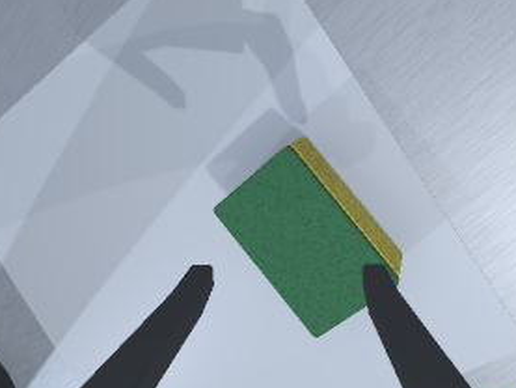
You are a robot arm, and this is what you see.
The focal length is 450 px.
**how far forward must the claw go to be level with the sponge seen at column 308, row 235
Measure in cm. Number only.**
7.9

